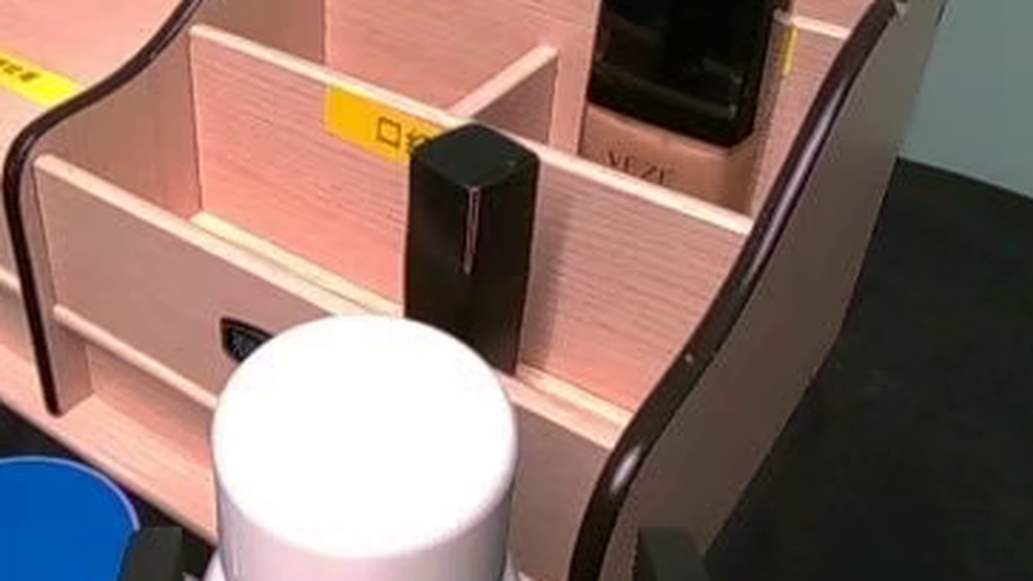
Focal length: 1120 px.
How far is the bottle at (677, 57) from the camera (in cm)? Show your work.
True size ≈ 3.8 cm
Endpoints: (596, 39), (768, 77)
Size in the image = √((768 - 596)² + (77 - 39)²) = 176 px
Depth = focal length · true size / size in the image = 1120 · 3.8 / 176 = 24.2 cm
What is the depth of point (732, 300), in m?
0.21
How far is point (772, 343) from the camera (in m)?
0.26
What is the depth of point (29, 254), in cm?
28.6
